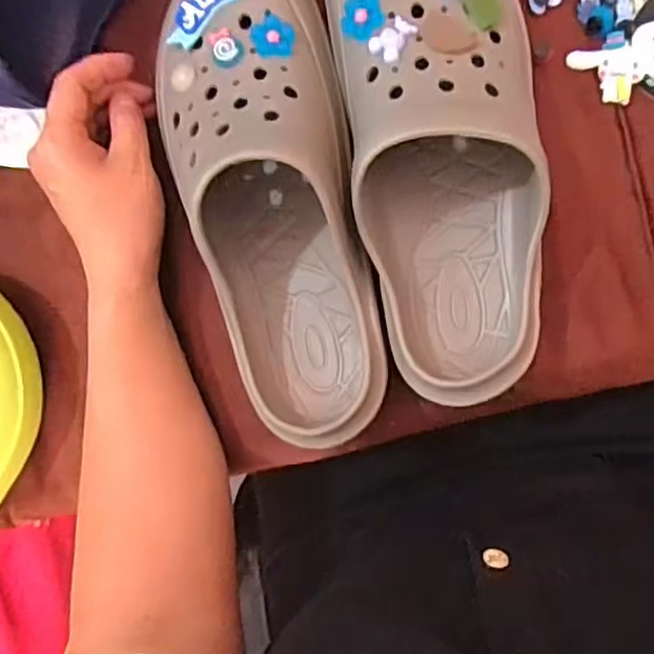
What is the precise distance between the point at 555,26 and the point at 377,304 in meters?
0.210

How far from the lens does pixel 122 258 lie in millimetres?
412

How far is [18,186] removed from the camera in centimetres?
49.6

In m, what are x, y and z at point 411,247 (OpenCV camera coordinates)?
(0.053, -0.049, 0.420)

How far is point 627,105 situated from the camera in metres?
0.416

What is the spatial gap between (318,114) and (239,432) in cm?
20.7

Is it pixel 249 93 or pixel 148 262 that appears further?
pixel 148 262

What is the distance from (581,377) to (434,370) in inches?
3.90

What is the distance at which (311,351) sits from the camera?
1.414ft

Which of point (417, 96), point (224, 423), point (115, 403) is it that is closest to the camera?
point (417, 96)

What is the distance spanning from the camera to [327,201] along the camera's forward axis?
366mm

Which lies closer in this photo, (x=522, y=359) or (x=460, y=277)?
(x=522, y=359)

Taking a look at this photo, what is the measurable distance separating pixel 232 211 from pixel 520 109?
183mm

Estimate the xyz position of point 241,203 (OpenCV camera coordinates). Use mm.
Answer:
(-53, -77, 437)

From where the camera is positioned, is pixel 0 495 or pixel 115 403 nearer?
pixel 115 403

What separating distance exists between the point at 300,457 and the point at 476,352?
146 mm

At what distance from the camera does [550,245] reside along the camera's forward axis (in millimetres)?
422

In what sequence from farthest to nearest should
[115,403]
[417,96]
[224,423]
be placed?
[224,423]
[115,403]
[417,96]

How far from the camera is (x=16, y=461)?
17.65 inches

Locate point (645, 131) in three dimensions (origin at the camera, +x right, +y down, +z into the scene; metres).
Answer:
(0.199, -0.122, 0.414)

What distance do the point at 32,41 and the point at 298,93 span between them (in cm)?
16.6

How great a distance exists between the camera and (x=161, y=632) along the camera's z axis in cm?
38.0

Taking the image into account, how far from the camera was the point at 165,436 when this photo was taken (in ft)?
1.346
